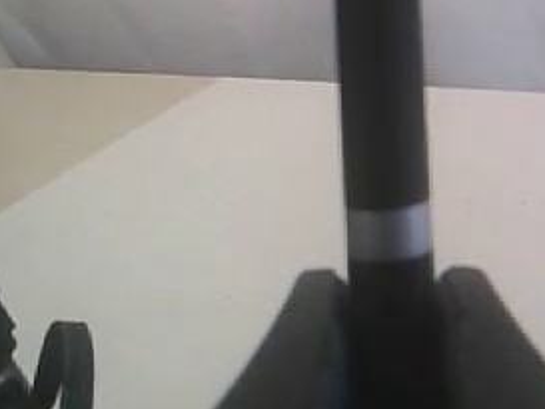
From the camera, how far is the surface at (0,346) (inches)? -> approximately 11 inches
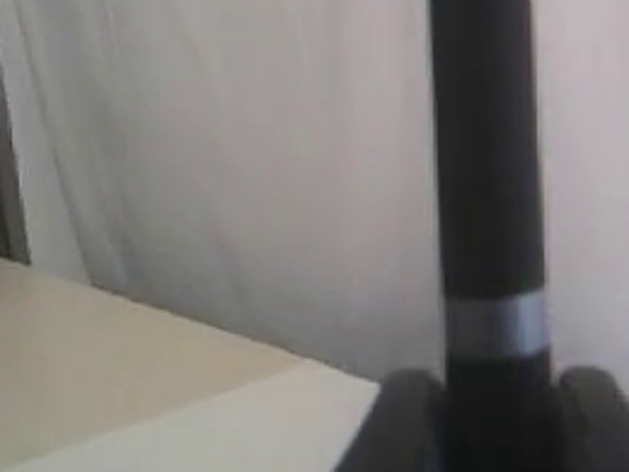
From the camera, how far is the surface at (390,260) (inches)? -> approximately 48 inches
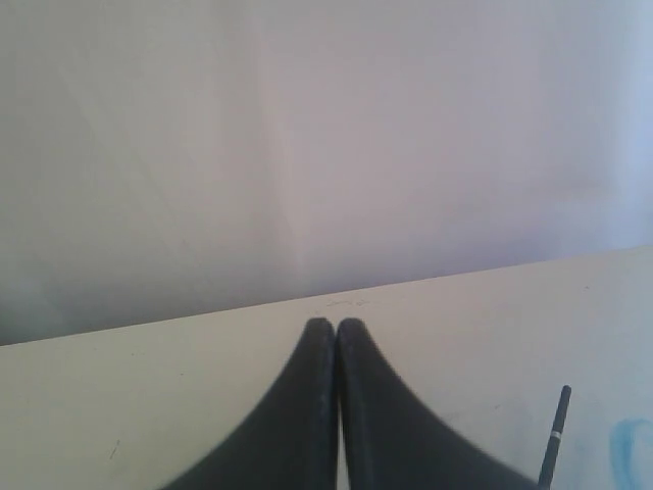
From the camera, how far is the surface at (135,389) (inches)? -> approximately 31 inches
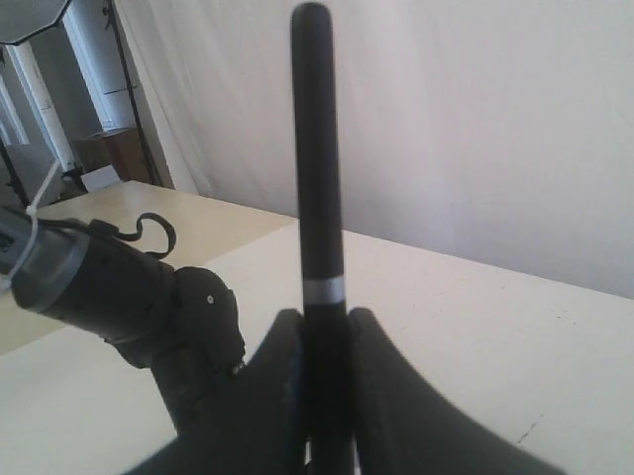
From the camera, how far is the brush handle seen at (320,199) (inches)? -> approximately 4 inches
